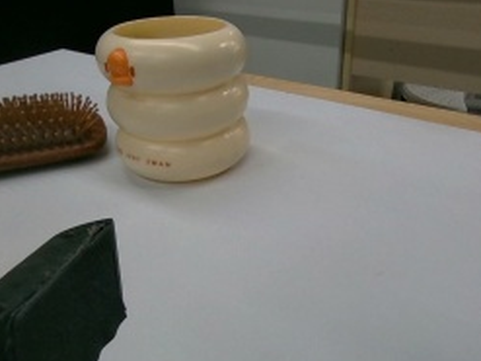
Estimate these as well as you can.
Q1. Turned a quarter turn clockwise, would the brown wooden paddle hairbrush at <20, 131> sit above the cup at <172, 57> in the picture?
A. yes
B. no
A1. A

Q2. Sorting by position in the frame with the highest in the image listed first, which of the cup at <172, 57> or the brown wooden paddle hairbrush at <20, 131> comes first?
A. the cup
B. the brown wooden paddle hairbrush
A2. A

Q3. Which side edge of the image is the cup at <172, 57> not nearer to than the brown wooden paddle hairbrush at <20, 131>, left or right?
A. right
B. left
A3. B

